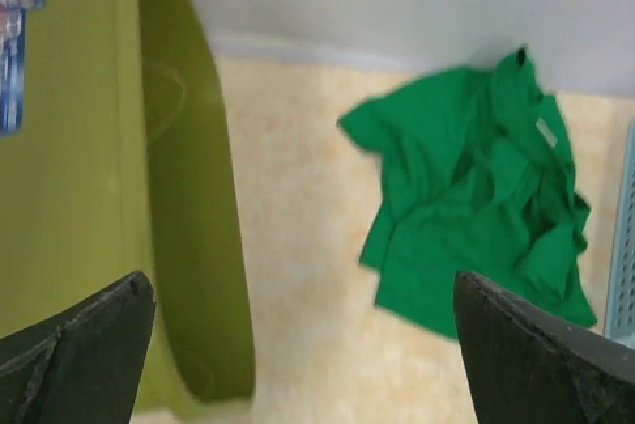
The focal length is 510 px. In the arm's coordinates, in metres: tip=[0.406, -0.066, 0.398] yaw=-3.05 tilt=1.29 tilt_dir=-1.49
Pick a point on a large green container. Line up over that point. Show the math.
Large green container: pixel (72, 193)
Going straight down, the gripper lands at: (291, 397)
Gap right in the picture ~ -0.124 m
Gap up in the picture ~ 0.082 m
Picture right, in the arm's axes = (cos(yaw), sin(yaw)) = (cos(-3.05), sin(-3.05)) = (-0.996, -0.091)
Picture up, in the arm's axes = (-sin(yaw), cos(yaw)) = (0.091, -0.996)
Move = gap right * picture right + gap up * picture up = -0.124 * (-0.996, -0.091) + 0.082 * (0.091, -0.996) = (0.131, -0.070) m
Goal = tip + move = (0.406, -0.066) + (0.131, -0.070) = (0.537, -0.136) m
Distance to move = sqrt(0.131**2 + (-0.070)**2) = 0.149 m
Already lined up (within 0.02 m)? 0.149 >= 0.02, so no
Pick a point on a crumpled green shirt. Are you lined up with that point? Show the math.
Crumpled green shirt: pixel (477, 206)
Going straight down, the gripper lands at: (291, 397)
Gap right in the picture ~ 0.186 m
Gap up in the picture ~ 0.182 m
Picture right, in the arm's axes = (cos(yaw), sin(yaw)) = (cos(-3.05), sin(-3.05)) = (-0.996, -0.091)
Picture up, in the arm's axes = (-sin(yaw), cos(yaw)) = (0.091, -0.996)
Move = gap right * picture right + gap up * picture up = 0.186 * (-0.996, -0.091) + 0.182 * (0.091, -0.996) = (-0.169, -0.198) m
Goal = tip + move = (0.406, -0.066) + (-0.169, -0.198) = (0.237, -0.264) m
Distance to move = sqrt((-0.169)**2 + (-0.198)**2) = 0.260 m
Lined up (within 0.02 m)? 0.260 >= 0.02, so no
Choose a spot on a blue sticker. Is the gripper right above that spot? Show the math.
Blue sticker: pixel (11, 49)
Going straight down, the gripper lands at: (291, 397)
Gap right in the picture ~ -0.185 m
Gap up in the picture ~ 0.186 m
Picture right, in the arm's axes = (cos(yaw), sin(yaw)) = (cos(-3.05), sin(-3.05)) = (-0.996, -0.091)
Picture up, in the arm's axes = (-sin(yaw), cos(yaw)) = (0.091, -0.996)
Move = gap right * picture right + gap up * picture up = -0.185 * (-0.996, -0.091) + 0.186 * (0.091, -0.996) = (0.201, -0.168) m
Goal = tip + move = (0.406, -0.066) + (0.201, -0.168) = (0.607, -0.234) m
Distance to move = sqrt(0.201**2 + (-0.168)**2) = 0.262 m
Lined up (within 0.02 m)? 0.262 >= 0.02, so no
